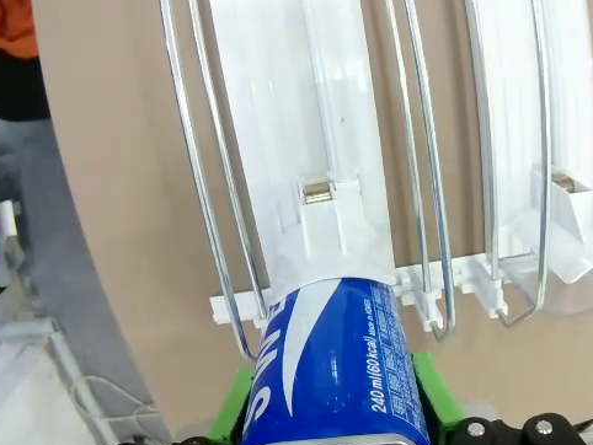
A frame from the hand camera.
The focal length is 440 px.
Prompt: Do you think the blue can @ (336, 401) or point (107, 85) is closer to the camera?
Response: The blue can @ (336, 401), it seems.

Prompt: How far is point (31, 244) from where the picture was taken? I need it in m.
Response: Depth: 1.246 m.

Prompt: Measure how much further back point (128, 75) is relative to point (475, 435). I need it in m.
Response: Depth difference is 0.110 m.

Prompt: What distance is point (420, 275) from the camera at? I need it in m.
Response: Looks like 0.226 m.

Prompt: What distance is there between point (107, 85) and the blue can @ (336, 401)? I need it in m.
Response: 0.184 m

